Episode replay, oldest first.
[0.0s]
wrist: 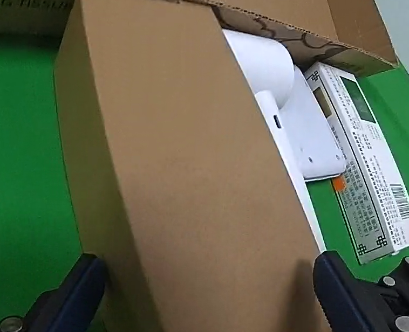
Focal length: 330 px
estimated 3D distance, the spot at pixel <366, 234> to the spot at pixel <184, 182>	202 mm
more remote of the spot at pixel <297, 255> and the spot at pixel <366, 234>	the spot at pixel <366, 234>
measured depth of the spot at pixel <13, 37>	177 mm
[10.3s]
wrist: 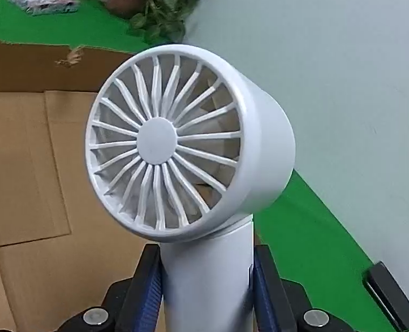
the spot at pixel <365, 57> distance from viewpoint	676 mm
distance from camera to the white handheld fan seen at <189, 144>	92 mm
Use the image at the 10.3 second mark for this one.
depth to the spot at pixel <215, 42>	1037 mm
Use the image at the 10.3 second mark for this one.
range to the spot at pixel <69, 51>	346 mm
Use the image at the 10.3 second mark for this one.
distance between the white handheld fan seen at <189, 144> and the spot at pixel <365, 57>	736 mm
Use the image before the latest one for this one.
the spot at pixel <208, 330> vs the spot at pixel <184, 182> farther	the spot at pixel <184, 182>
